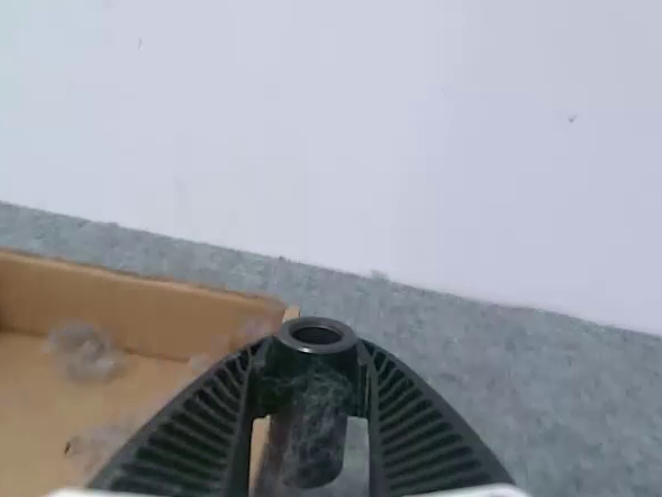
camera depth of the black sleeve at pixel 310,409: 4 in
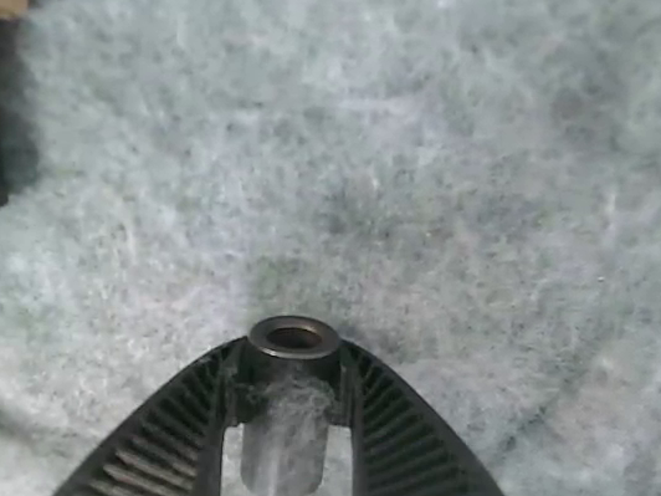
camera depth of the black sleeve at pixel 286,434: 4 in
